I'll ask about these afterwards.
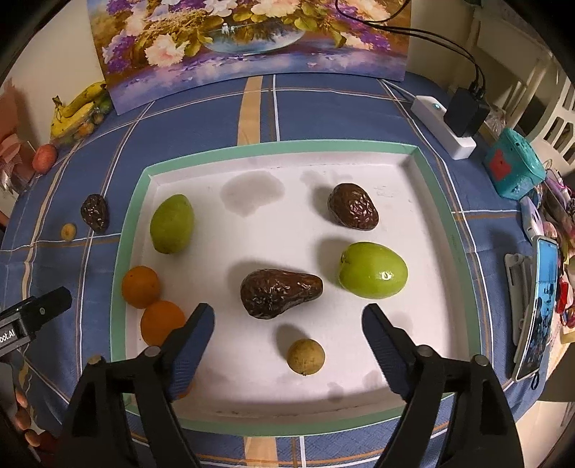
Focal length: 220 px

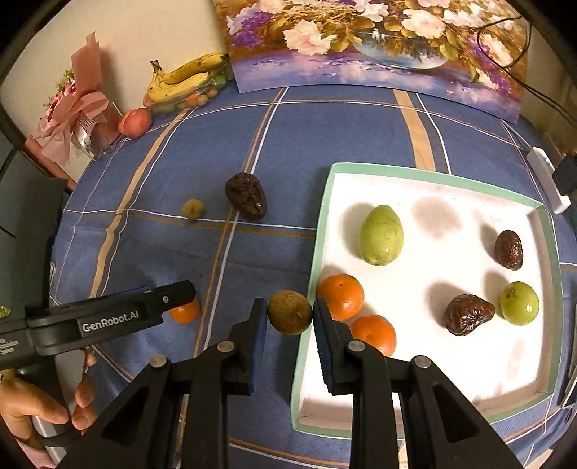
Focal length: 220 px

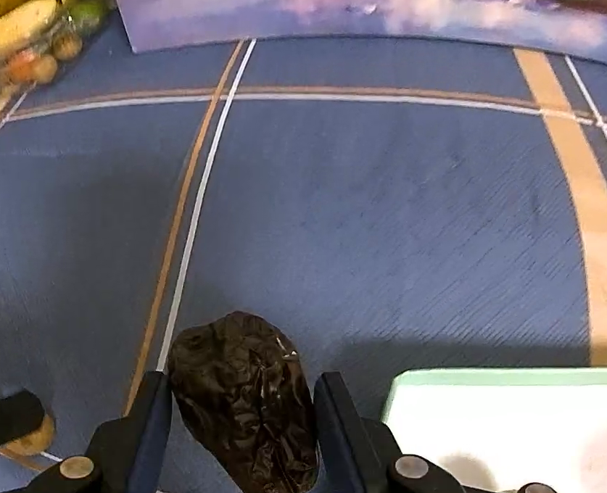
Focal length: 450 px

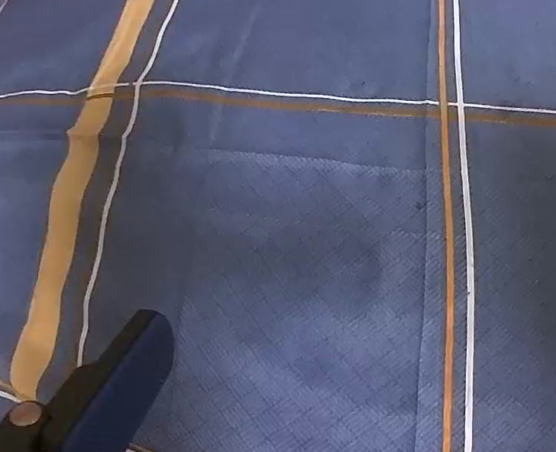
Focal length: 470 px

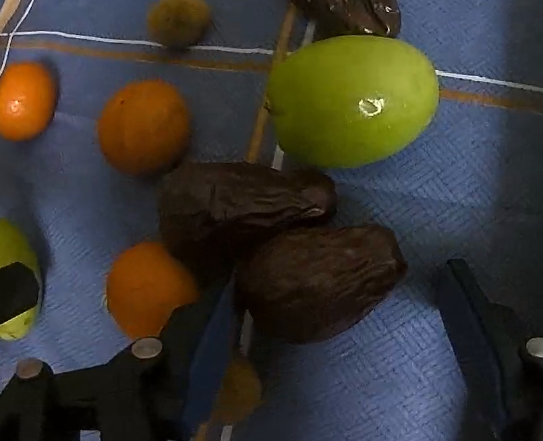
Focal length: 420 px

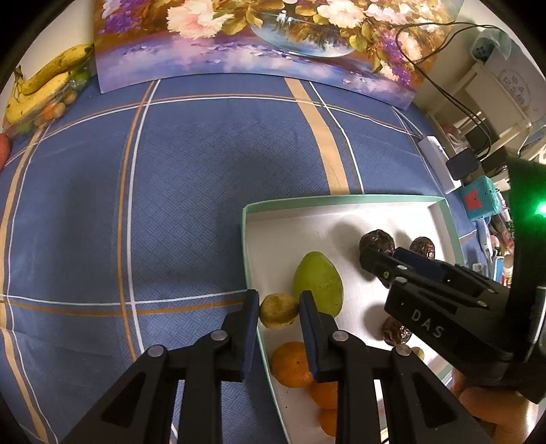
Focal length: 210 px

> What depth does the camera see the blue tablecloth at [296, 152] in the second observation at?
9.9 in
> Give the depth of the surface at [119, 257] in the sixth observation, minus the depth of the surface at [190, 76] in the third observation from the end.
-6.0 in
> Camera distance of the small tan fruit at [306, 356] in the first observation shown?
5.0 in
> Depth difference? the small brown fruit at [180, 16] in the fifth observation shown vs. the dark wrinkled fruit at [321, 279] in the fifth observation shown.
1.8 in
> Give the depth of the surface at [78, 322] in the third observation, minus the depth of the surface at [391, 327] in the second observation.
2.4 in
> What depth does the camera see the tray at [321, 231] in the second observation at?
7.0 in
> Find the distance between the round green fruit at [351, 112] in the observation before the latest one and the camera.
4.1 in
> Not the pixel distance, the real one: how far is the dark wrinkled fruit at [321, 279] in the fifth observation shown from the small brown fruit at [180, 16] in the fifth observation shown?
4.6 in
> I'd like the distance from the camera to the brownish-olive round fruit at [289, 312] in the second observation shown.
4.5 in
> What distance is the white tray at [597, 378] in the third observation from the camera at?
5.5 in
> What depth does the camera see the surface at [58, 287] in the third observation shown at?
8.2 in
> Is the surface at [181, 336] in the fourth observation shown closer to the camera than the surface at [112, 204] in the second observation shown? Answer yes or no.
yes
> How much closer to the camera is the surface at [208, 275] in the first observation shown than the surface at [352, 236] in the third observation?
1.3 in
